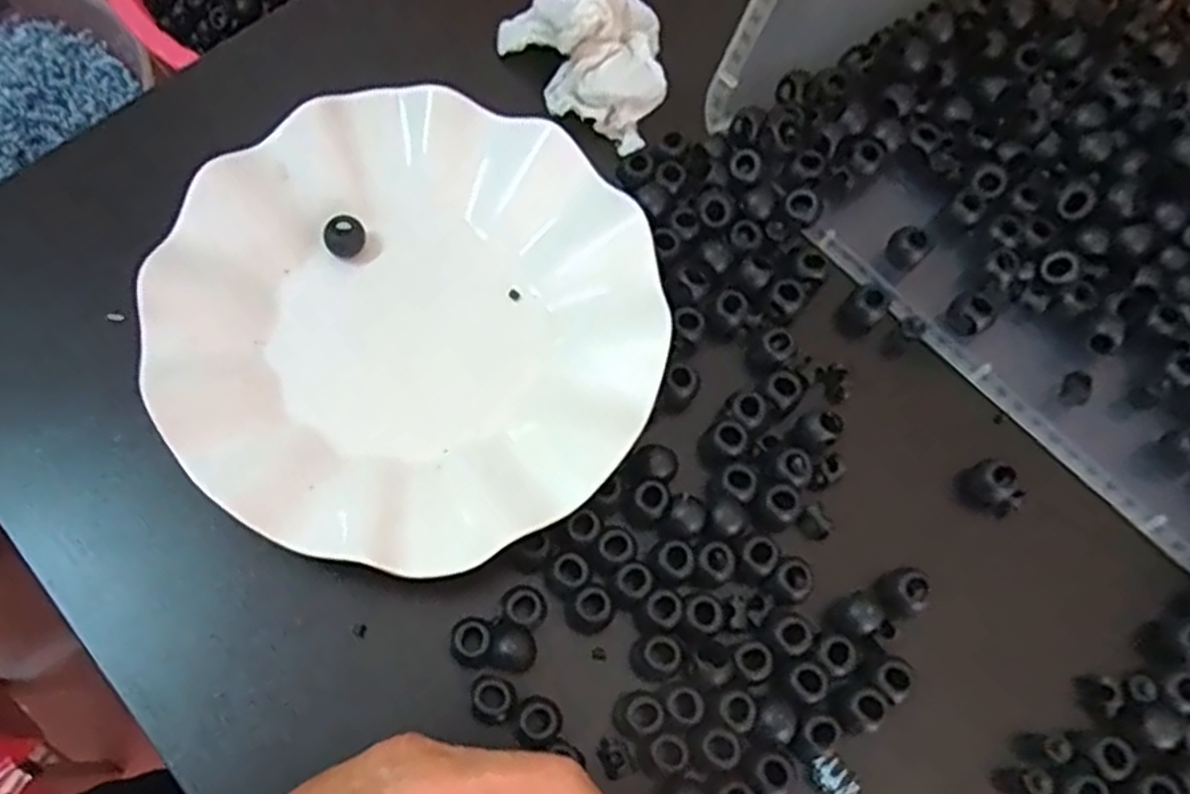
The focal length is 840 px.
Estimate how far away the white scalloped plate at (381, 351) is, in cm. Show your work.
Opposite edges: (140, 331), (673, 331)
Actual span ≈ 19.6 cm
Span in pixels = 673 - 140 = 533 px
Distance from the camera = focal length · actual span / span in pixels = 840 · 19.6 / 533 = 30.9 cm
